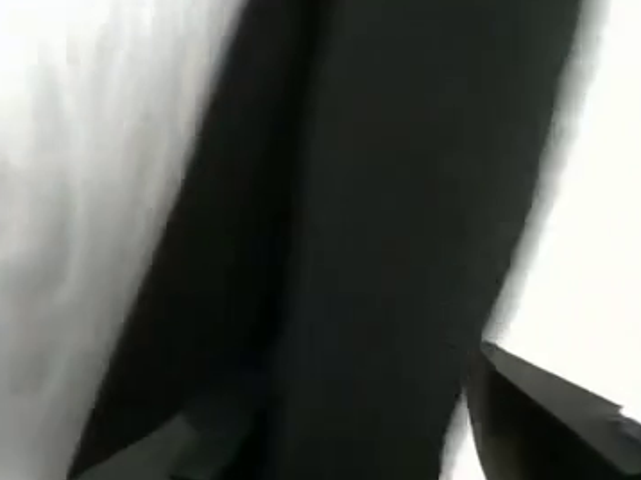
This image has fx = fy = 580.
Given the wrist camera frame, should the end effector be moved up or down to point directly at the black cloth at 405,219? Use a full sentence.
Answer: To line up on the black cloth at 405,219, the camera view shows the gripper should go up.
